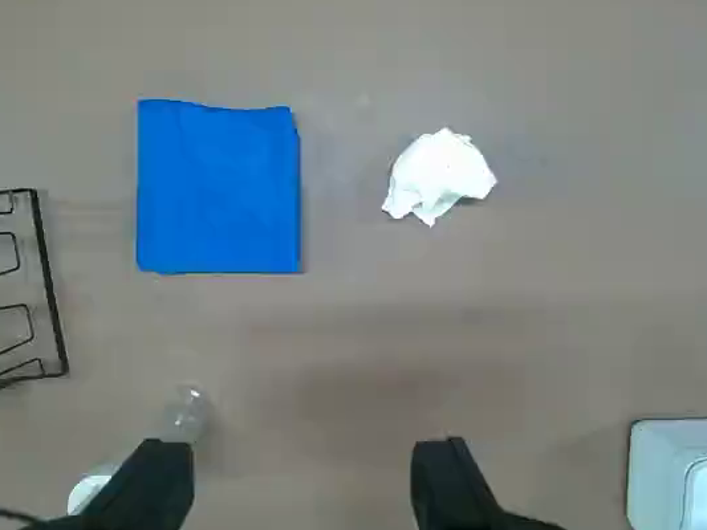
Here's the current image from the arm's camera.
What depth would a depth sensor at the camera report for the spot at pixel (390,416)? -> Around 62.4 cm.
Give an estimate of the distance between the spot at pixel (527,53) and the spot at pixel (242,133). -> Estimated: 33.0 cm.
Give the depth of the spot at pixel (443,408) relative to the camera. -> Depth: 62.4 cm.
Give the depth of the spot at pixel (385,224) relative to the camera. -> About 60.3 cm from the camera.
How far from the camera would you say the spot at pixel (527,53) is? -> 58.7 cm or so.
